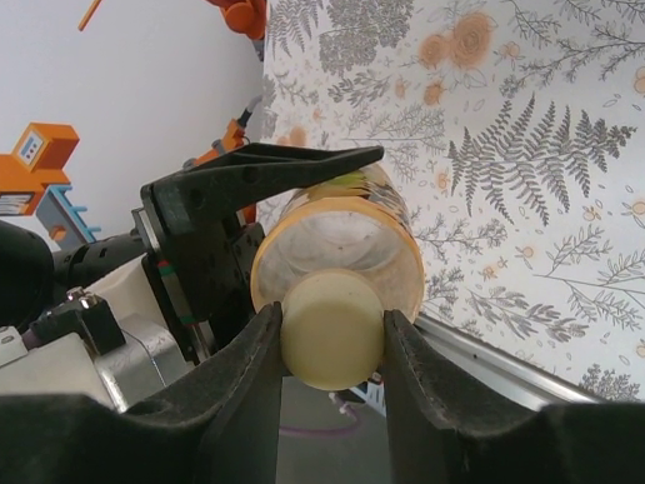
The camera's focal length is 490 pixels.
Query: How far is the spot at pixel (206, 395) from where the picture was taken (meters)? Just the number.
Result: 0.081
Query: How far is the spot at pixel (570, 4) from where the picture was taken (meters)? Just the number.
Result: 0.348
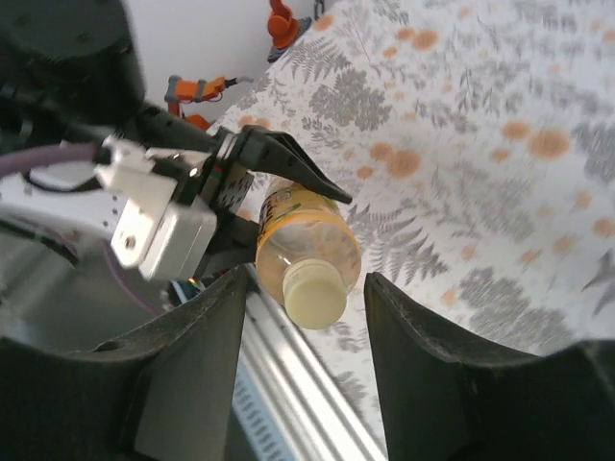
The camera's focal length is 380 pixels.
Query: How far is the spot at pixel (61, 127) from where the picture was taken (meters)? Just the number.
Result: 0.230
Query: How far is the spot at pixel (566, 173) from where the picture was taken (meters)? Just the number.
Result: 0.427
